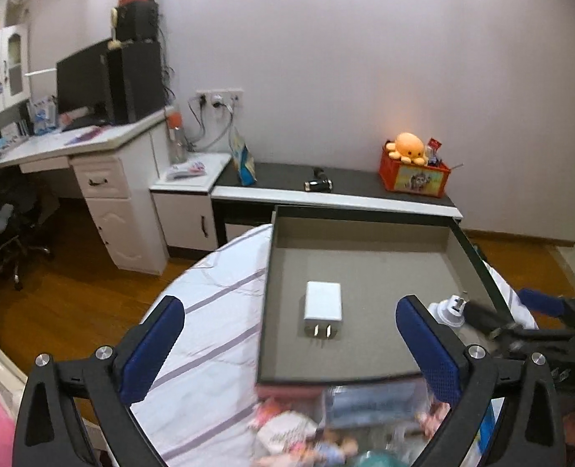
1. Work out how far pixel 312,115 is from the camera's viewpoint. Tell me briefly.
The camera sees pixel 312,115 at a depth of 45.3 in.
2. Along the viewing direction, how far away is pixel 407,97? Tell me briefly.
Pixel 407,97 has a depth from the camera of 40.8 in.
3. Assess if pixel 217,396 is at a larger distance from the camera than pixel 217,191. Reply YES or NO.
NO.
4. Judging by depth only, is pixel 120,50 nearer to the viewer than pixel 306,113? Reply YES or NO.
YES.
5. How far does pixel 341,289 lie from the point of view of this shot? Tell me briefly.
The image puts pixel 341,289 at a depth of 12.0 in.
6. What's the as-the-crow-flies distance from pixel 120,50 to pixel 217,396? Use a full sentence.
In the real scene, pixel 120,50 and pixel 217,396 are separated by 46.0 in, point to point.
